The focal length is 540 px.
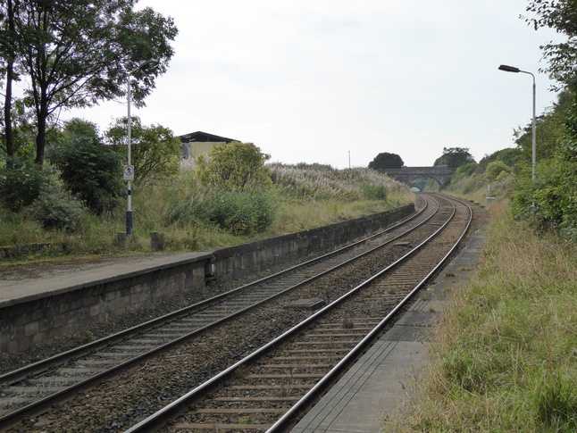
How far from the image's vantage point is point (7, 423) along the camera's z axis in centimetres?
561

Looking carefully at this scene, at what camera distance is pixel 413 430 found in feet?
13.8

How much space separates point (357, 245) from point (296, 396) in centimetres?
1728

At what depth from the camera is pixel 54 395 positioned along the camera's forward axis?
20.4 feet

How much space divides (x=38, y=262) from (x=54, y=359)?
5.84 m

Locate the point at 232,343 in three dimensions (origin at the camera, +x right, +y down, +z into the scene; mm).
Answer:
(-892, 2027, 8570)

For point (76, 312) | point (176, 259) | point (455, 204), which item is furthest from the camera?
point (455, 204)

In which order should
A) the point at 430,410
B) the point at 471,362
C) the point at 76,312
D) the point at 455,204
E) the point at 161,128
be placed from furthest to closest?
the point at 455,204 → the point at 161,128 → the point at 76,312 → the point at 471,362 → the point at 430,410

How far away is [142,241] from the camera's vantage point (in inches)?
624

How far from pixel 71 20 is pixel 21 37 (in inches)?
97.9

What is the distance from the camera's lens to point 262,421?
5.50m

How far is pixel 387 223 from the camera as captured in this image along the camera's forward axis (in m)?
32.7

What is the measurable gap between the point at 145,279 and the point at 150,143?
9.38 metres

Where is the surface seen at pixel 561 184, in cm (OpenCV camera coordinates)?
(635, -75, 1248)

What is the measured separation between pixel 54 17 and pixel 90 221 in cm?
714

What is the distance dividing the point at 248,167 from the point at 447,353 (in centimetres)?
1880

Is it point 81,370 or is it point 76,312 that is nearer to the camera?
point 81,370

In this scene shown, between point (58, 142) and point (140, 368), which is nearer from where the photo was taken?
point (140, 368)

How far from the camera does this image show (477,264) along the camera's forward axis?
47.3ft

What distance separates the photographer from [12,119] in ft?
63.8

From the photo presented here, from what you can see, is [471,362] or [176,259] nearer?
[471,362]

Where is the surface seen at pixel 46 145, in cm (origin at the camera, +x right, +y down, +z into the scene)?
(-951, -278, 2111)

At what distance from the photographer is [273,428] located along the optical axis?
200 inches
